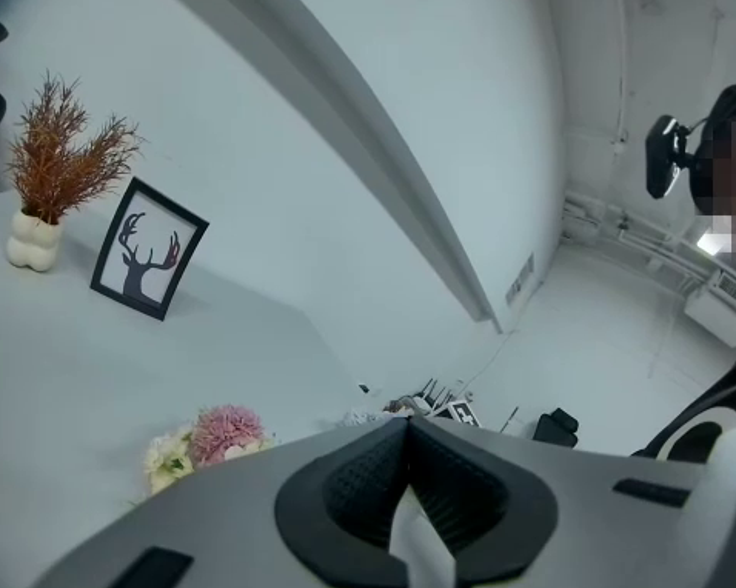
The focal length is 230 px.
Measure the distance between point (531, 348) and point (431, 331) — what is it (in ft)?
5.081

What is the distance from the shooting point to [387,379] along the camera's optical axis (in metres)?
1.632

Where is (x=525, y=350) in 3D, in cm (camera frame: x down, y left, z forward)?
(64.9, -182.7, 226.6)

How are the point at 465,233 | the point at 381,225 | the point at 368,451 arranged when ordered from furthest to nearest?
1. the point at 465,233
2. the point at 381,225
3. the point at 368,451

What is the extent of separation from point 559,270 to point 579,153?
5.073 feet

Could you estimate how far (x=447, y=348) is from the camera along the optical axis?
2.035 meters

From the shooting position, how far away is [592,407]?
157.4 centimetres

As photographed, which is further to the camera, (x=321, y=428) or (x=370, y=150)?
(x=370, y=150)

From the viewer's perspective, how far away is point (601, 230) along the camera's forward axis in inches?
70.50

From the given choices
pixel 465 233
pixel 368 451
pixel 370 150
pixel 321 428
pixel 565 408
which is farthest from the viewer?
pixel 565 408

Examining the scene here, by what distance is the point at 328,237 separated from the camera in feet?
2.950

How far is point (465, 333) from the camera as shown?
6.975 ft

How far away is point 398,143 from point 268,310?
713 millimetres

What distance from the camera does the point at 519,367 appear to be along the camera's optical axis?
7.306 ft

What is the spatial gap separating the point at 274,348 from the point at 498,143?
130.5 centimetres

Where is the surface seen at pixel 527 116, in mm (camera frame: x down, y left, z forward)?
(-1058, -865, 965)

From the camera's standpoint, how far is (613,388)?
1.503 meters

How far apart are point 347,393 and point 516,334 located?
2601 mm

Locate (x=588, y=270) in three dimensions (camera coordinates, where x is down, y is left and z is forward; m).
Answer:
(-0.359, -2.770, 2.154)

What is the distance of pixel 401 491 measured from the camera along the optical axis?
0.088 m

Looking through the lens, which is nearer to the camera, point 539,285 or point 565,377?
point 565,377

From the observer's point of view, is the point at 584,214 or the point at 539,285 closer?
the point at 584,214

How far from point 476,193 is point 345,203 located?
2.142 ft
